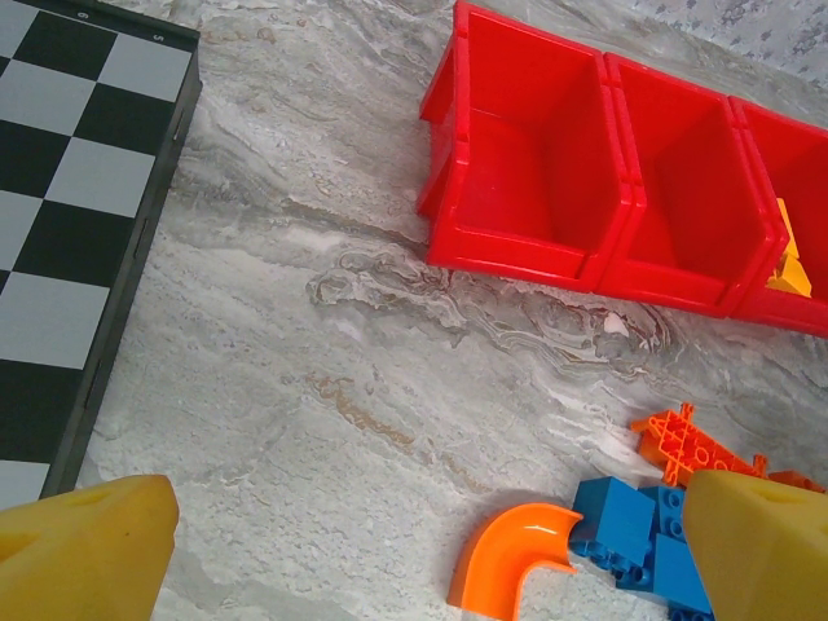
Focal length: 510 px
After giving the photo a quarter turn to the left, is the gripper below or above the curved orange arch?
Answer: below
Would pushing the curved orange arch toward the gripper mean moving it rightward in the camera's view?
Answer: no
